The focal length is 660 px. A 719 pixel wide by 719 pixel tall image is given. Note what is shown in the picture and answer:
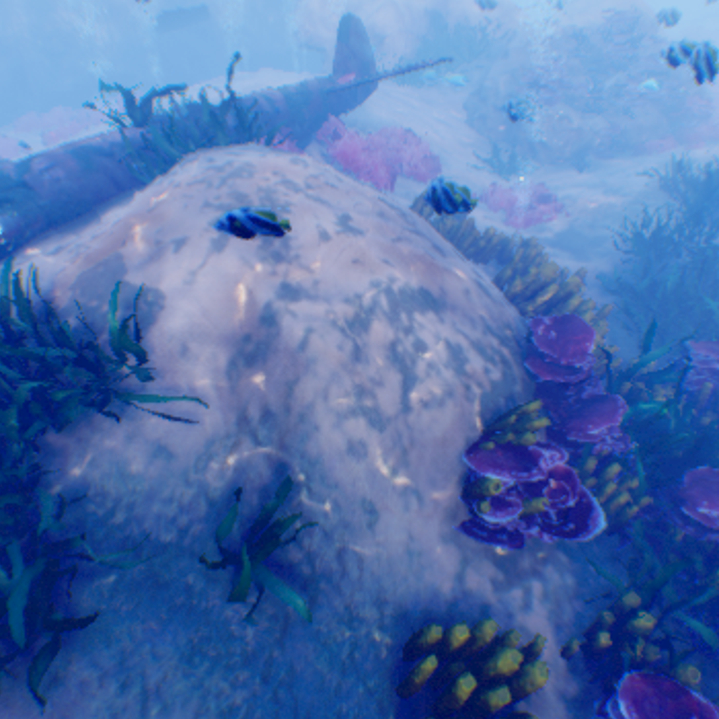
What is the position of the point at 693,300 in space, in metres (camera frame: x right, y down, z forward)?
(5.84, -1.03, 11.42)

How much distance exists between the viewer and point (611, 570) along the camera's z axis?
22.1ft

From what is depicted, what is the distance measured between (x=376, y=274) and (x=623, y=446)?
332cm

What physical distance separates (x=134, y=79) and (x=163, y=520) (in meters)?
25.9

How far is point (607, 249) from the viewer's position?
13813 mm

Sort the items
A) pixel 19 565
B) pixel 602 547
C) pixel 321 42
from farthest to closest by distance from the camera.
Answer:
pixel 321 42 > pixel 602 547 > pixel 19 565

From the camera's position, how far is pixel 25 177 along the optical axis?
857cm

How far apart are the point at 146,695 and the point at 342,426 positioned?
2.61 metres

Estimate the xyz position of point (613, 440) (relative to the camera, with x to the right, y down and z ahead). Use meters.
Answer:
(2.82, 0.90, 7.25)

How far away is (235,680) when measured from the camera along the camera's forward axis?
5.13 meters

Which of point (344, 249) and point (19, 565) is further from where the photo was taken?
point (344, 249)

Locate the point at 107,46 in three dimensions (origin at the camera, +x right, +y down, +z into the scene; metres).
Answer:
(-9.85, -12.29, 25.96)

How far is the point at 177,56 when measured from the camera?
27.3 meters

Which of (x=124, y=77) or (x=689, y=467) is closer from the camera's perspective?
(x=689, y=467)

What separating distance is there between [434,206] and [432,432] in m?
2.40

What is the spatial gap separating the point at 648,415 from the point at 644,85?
11.7 meters

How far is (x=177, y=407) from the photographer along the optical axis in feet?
19.3

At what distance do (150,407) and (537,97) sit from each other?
16.8 m

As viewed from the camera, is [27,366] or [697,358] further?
[697,358]

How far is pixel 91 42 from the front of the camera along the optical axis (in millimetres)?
25664

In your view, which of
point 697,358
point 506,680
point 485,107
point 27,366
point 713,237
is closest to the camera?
point 506,680

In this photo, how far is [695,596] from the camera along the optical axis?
239 inches

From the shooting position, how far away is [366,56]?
1571cm
